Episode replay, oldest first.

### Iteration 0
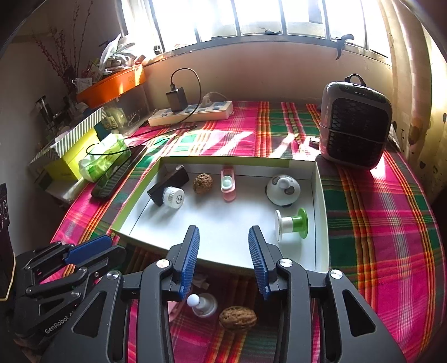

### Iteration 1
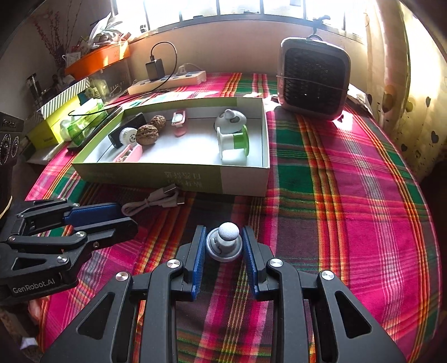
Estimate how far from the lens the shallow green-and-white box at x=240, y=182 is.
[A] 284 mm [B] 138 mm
B
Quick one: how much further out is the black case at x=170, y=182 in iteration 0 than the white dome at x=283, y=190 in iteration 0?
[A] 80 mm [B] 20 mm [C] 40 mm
C
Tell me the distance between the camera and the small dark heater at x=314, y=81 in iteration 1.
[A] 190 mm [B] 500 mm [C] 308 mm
A
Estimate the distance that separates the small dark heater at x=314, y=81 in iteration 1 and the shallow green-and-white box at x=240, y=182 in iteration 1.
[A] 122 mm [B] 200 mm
B
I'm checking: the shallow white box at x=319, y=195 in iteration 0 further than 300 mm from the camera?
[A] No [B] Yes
A
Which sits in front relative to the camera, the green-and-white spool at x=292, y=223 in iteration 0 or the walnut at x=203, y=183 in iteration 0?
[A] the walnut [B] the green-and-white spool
B
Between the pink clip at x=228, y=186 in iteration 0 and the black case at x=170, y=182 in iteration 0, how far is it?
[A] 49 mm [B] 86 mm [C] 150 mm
B
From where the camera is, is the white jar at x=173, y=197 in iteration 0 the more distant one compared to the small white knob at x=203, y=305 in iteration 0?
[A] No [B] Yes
B
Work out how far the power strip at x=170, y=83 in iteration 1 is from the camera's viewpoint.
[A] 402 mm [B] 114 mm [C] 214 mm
A
